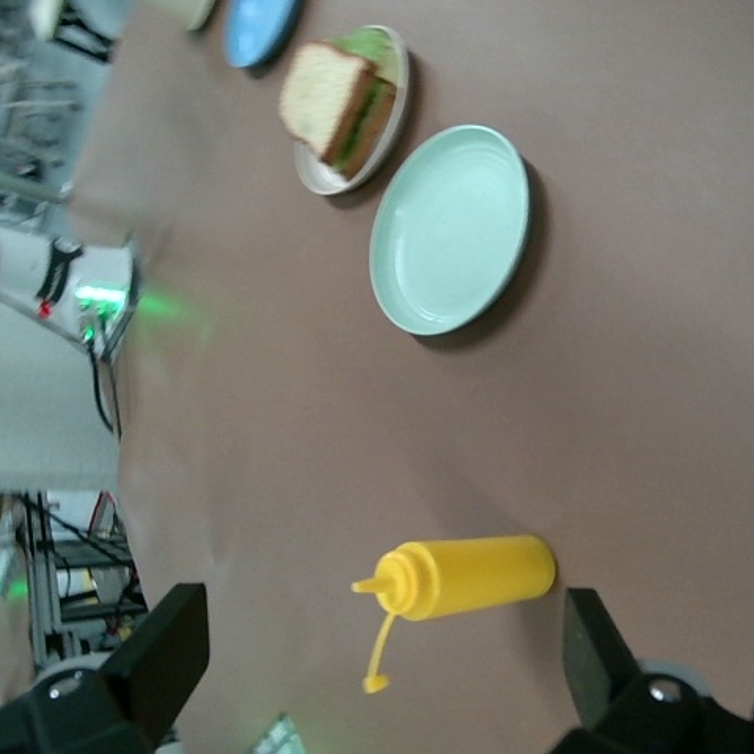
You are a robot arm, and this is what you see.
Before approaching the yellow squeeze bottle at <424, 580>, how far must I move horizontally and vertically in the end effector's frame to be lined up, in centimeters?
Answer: right by 1 centimeter, down by 9 centimeters
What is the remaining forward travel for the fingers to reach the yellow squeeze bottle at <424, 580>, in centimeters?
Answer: 20 centimeters
